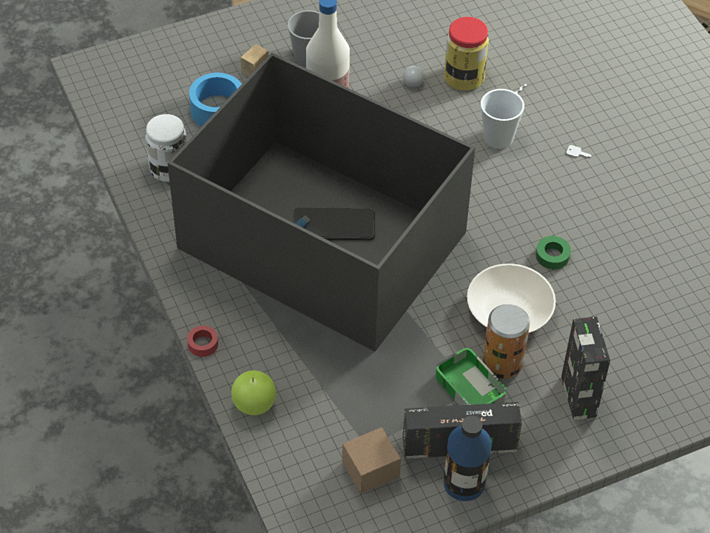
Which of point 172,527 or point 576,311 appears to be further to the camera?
point 172,527

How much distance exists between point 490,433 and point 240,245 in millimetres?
519

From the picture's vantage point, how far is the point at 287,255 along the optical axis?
8.519 feet

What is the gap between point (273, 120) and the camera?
9.444ft

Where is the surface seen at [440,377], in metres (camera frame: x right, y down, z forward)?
(0.137, 0.179, 2.601)

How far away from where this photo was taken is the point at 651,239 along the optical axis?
2.806 meters

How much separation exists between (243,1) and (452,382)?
1381 millimetres

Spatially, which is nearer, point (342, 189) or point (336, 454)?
point (336, 454)

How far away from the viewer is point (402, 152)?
2.743 m

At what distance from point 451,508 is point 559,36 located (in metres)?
1.062

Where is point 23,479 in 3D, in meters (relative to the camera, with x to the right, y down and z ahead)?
(-0.694, 0.445, 3.385)

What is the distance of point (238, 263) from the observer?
2.699m

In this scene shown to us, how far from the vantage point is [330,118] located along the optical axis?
279.0cm

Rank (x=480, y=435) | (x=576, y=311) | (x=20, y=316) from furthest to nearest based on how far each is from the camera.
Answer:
(x=20, y=316) > (x=576, y=311) > (x=480, y=435)

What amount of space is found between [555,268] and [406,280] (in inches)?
11.51

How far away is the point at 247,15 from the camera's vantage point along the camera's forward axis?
10.288ft

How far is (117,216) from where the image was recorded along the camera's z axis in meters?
3.828
